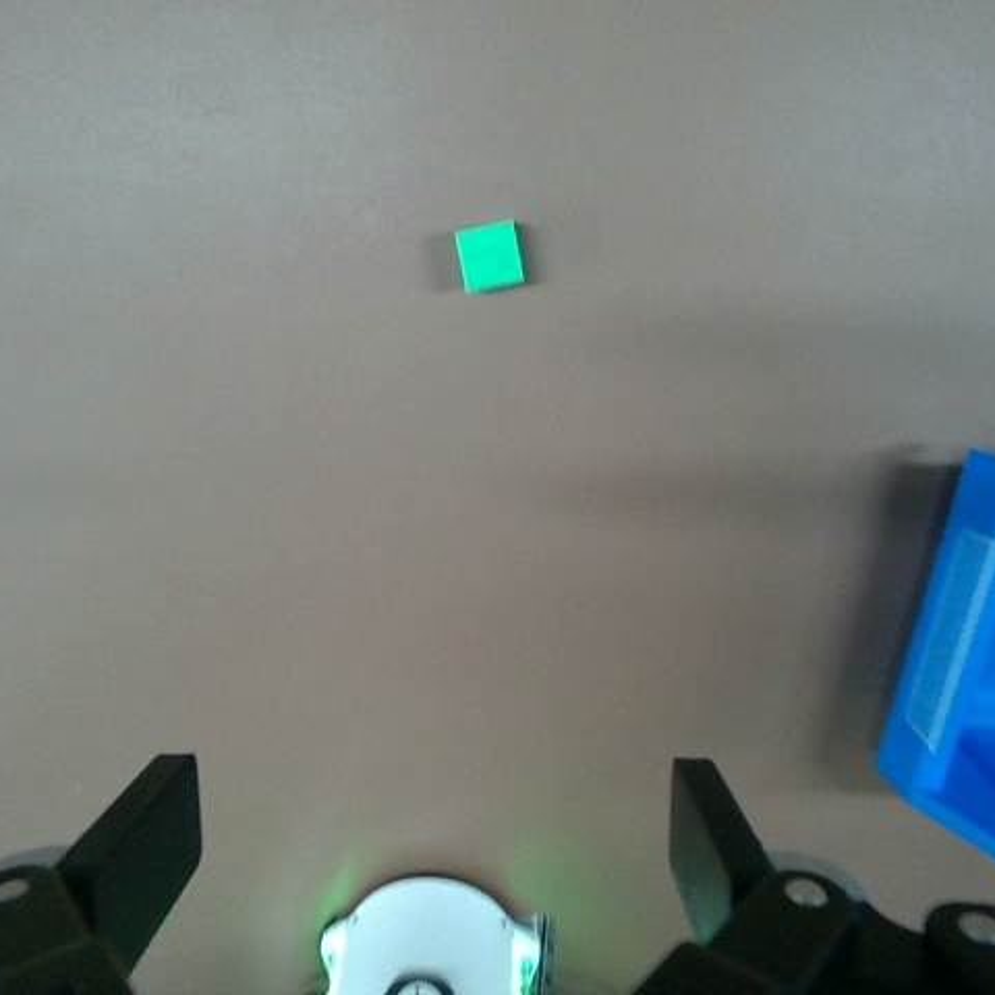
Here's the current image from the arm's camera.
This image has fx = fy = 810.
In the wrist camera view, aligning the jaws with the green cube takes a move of 1.0 cm to the right and 18.5 cm up.
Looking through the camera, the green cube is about 47.0 cm away.
